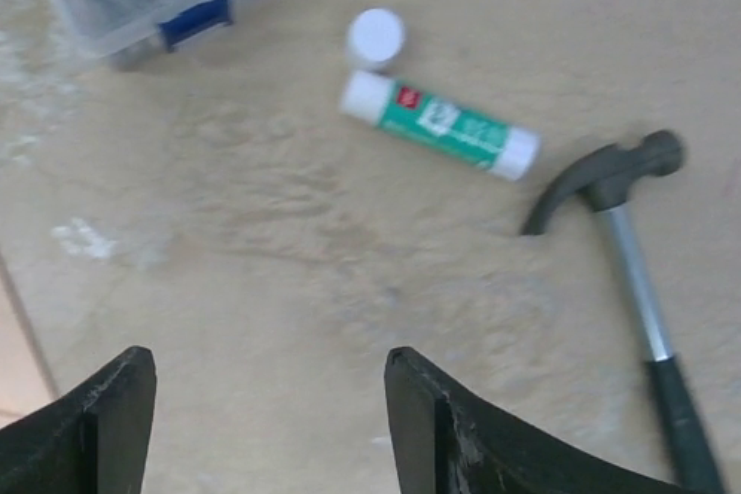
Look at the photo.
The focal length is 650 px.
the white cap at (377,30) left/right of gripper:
Right.
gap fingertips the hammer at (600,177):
17.4 centimeters.
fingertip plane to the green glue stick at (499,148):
12.3 centimeters.
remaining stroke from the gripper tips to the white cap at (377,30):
15.1 centimeters.
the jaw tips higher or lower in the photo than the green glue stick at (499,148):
Lower.
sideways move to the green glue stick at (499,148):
8.6 centimeters right.
